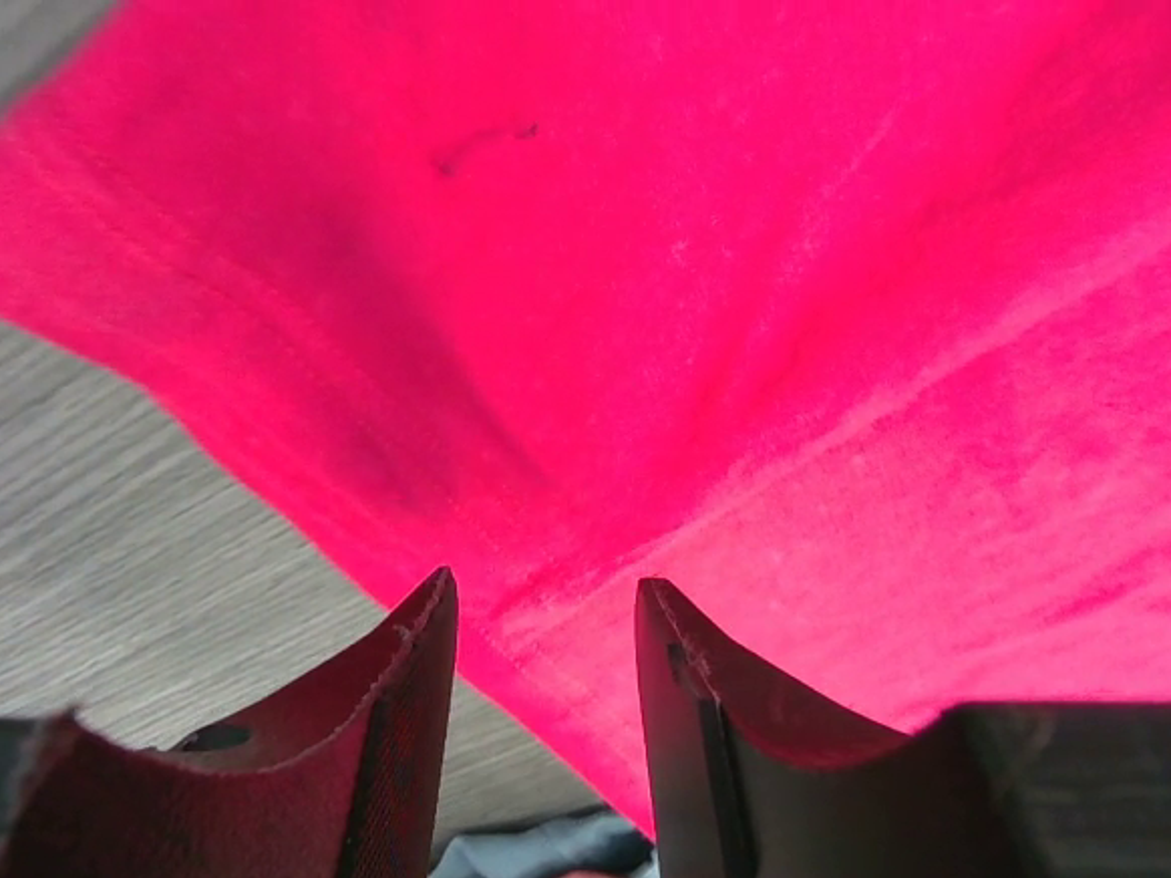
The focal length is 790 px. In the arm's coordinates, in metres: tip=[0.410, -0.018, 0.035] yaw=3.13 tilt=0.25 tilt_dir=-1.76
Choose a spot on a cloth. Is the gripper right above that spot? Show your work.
Cloth: at (797, 311)
Spot straight below the gripper: (547, 520)
Error right in the image ≈ 0.044 m
Error up in the image ≈ 0.046 m
Image right, in the arm's axes = (cos(yaw), sin(yaw)) = (cos(3.13), sin(3.13)) = (-1.000, 0.012)
Image up, in the arm's axes = (-sin(yaw), cos(yaw)) = (-0.012, -1.000)
Move = error right × image right + error up × image up = 0.044 × (-1.000, 0.012) + 0.046 × (-0.012, -1.000) = (-0.045, -0.045) m
New position = tip + move = (0.410, -0.018) + (-0.045, -0.045) = (0.365, -0.063) m
Length of the move = √((-0.045)² + (-0.045)²) = 0.064 m
Lined up (within 0.02 m)? 0.064 ≥ 0.02, so no
